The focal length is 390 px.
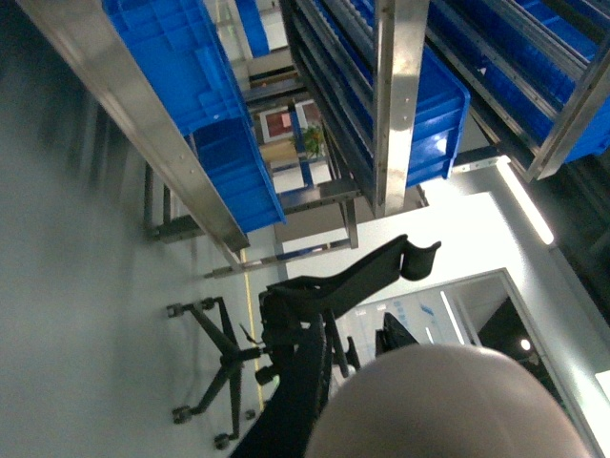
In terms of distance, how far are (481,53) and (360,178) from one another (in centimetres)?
69.5

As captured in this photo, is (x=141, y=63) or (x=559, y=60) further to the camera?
(x=559, y=60)

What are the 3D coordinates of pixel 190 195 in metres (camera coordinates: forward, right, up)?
(1.063, -0.348, 0.119)

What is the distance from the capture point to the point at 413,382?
0.246 ft

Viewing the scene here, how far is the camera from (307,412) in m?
0.076

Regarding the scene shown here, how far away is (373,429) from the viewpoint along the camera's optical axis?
6.9 cm

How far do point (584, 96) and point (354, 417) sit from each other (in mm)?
1313

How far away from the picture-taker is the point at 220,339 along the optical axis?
1.662m

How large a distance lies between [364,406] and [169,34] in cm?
84.1

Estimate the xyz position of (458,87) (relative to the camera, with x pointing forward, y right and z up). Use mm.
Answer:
(1015, 380, 401)

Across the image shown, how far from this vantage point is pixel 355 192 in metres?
1.511

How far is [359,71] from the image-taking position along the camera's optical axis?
112.4cm

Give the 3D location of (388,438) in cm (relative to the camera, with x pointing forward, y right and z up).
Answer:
(6.8, 1.3, -3.6)

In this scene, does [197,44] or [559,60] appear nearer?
[197,44]

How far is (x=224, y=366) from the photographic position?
1.640m

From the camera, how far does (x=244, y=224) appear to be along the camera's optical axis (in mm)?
1313

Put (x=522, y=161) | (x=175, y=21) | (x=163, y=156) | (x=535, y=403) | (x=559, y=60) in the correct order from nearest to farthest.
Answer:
1. (x=535, y=403)
2. (x=175, y=21)
3. (x=163, y=156)
4. (x=559, y=60)
5. (x=522, y=161)

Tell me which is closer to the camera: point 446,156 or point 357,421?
point 357,421

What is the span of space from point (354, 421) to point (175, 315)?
4.565ft

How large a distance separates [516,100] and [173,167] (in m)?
1.246

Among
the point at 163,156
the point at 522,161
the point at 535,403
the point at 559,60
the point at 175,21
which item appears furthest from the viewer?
the point at 522,161

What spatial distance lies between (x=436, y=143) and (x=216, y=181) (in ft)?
2.166

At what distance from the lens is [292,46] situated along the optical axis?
167.3 centimetres
